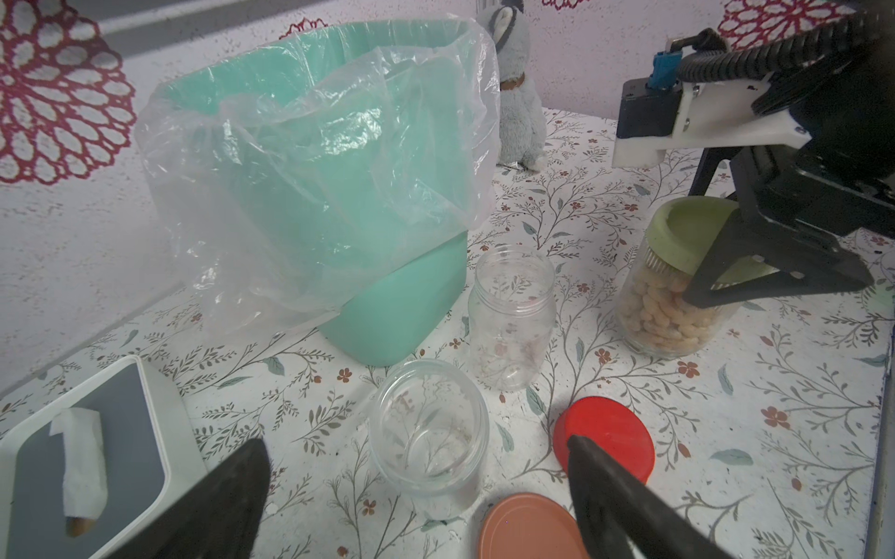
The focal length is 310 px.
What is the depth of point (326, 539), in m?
0.26
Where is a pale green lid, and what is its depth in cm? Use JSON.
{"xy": [688, 220], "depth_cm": 26.0}
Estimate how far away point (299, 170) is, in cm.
15.1
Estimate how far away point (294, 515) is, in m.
0.27
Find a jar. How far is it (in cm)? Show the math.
Location: (666, 329)
Opposite edges: (674, 199), (680, 356)
Apparent span = sqrt((680 - 674)^2 + (356 - 199)^2) = 157 px
Physical span: about 13.2 cm
Distance = focal length * physical span / apparent span = 310 * 13.2 / 157 = 26.1 cm
